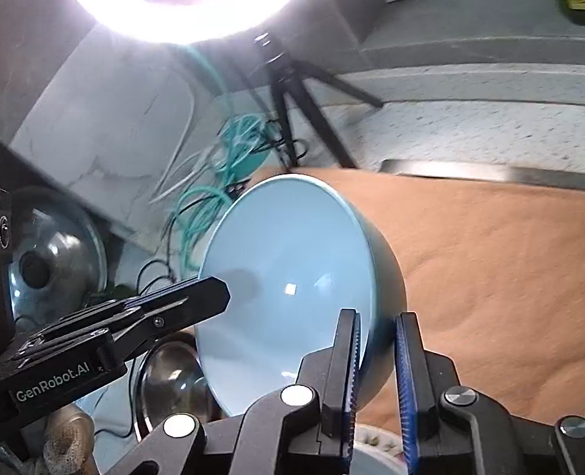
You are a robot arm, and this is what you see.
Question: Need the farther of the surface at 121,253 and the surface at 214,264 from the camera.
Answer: surface at 121,253

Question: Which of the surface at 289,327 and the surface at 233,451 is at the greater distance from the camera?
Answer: surface at 289,327

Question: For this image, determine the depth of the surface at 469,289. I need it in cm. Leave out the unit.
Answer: 27.0

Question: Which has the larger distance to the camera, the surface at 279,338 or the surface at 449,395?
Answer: surface at 279,338

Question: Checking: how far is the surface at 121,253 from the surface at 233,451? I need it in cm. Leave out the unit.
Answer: 76.1

